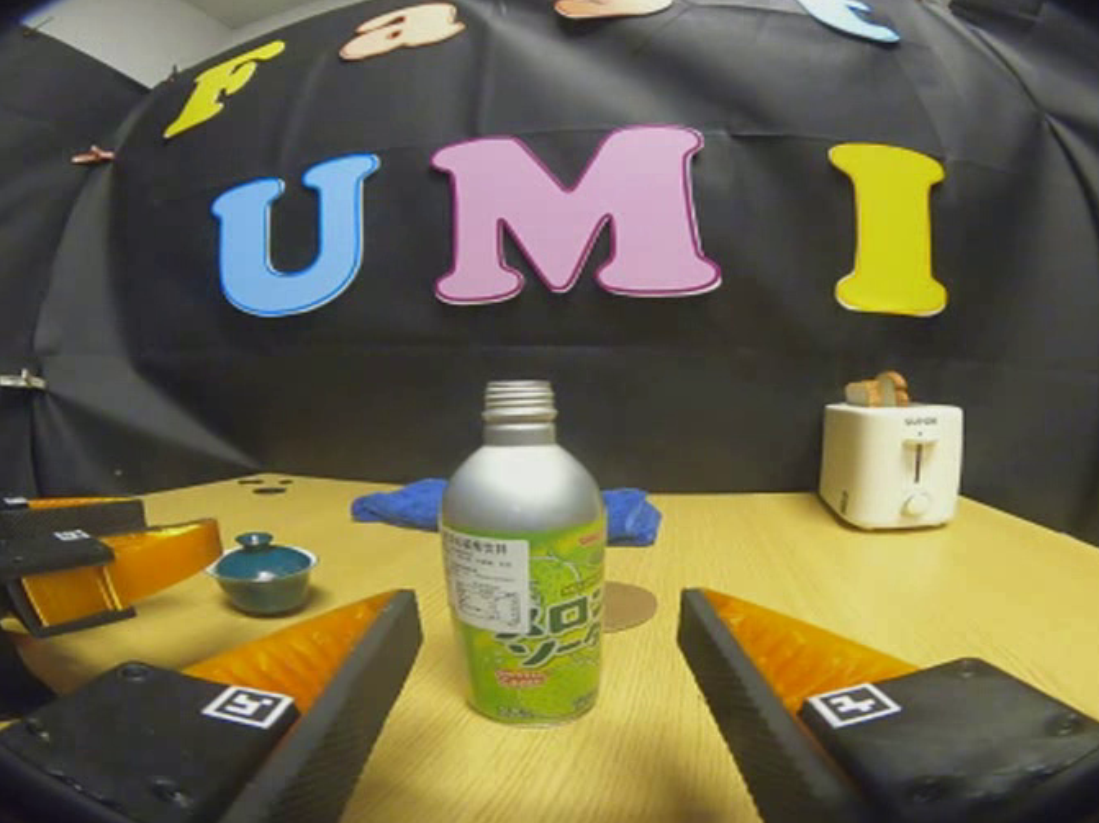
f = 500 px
If you measured straight from the lid @ column 259, row 562 to the bottle @ column 521, row 512 with a ruler, what would you get? Report lengths in cm. 24.9 cm.
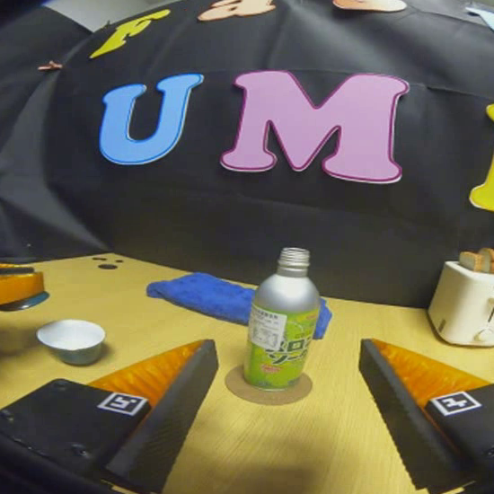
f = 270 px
If you measured straight from the bottle @ column 285, row 302 to the round brown coaster @ column 273, row 398 with a ruler, what would you get? Report lengths in cm. 12.6 cm.
